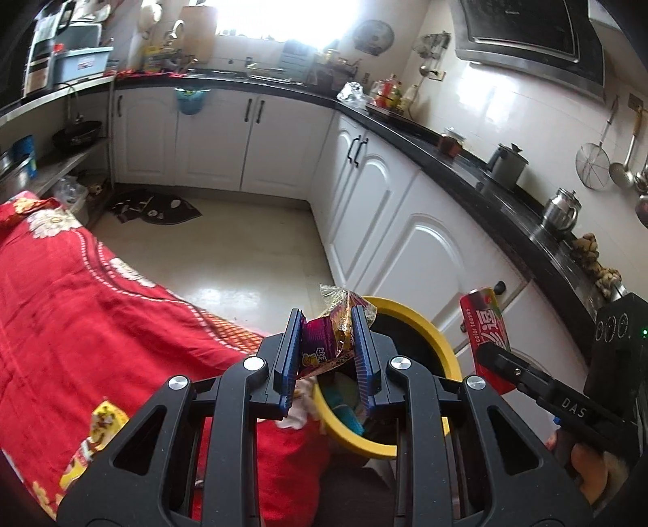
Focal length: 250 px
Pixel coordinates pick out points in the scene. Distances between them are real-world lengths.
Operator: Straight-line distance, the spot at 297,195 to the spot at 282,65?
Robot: Around 951 millimetres, point to point.
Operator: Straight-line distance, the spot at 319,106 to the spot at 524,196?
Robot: Around 1053 millimetres, point to point.
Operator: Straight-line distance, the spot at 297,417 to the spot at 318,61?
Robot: Around 1857 millimetres, point to point.
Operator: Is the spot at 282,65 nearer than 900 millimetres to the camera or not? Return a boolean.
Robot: False
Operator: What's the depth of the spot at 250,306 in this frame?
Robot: Estimated at 957 millimetres.
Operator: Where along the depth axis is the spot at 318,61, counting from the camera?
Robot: Its depth is about 1315 millimetres.
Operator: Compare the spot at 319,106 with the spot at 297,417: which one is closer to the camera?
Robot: Closer: the spot at 297,417
